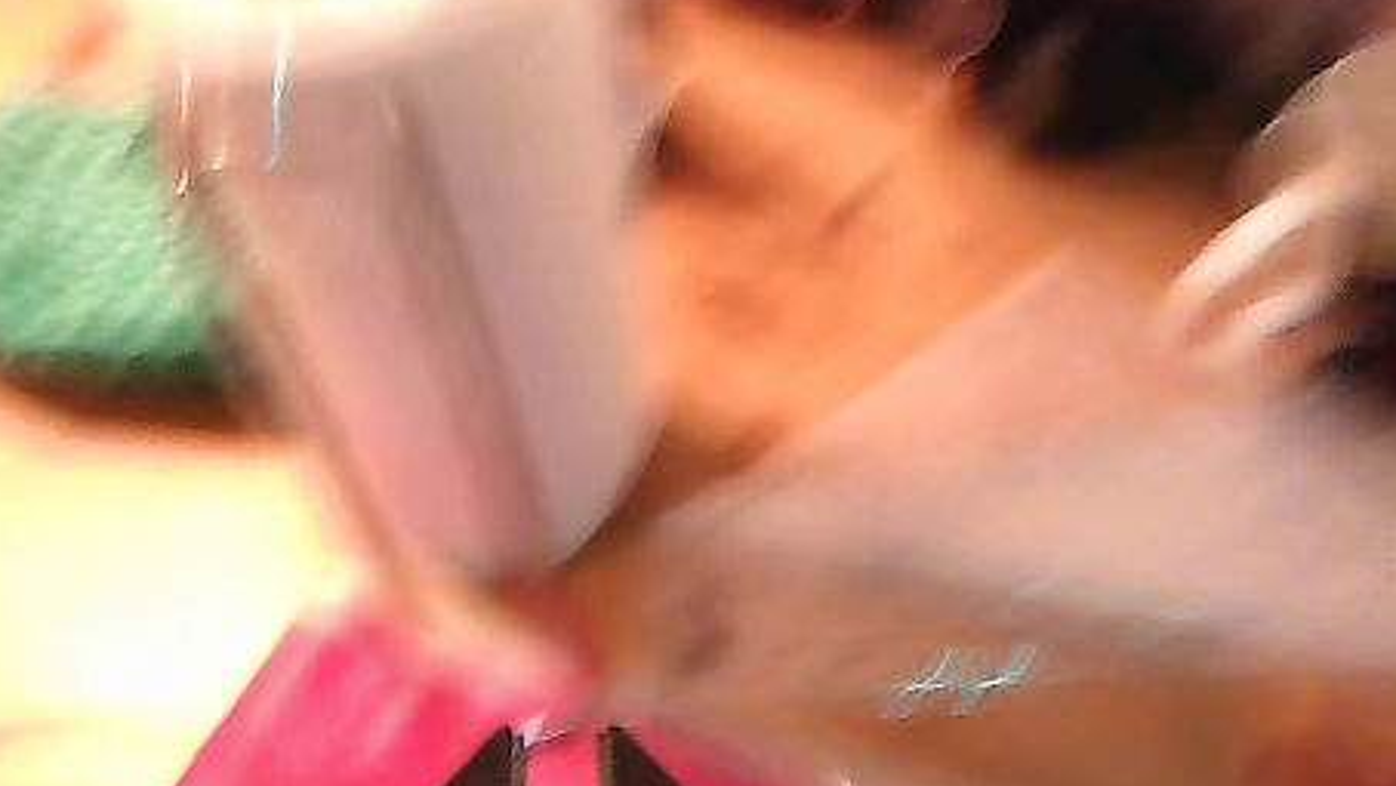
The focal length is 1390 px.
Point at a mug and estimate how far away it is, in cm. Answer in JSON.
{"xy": [1375, 171], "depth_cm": 41.2}
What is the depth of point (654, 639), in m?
0.43
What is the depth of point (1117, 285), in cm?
49.3
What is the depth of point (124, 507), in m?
0.51
